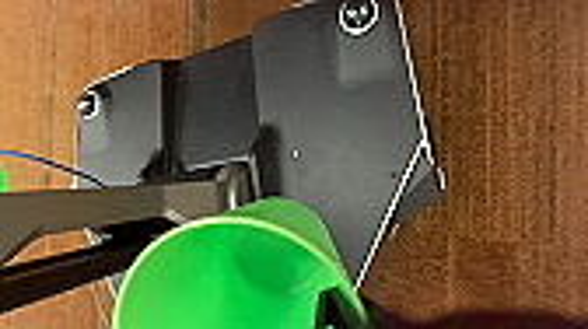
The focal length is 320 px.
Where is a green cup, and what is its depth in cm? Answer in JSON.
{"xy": [236, 271], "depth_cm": 18.1}
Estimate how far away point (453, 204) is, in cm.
66.3
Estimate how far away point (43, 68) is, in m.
1.133
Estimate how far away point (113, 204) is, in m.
0.257
